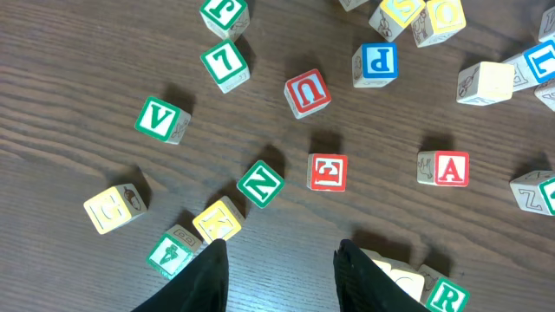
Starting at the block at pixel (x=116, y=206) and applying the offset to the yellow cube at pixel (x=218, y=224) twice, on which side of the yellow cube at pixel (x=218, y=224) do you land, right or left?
right

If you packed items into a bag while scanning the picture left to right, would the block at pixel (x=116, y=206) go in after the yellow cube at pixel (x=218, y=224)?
no

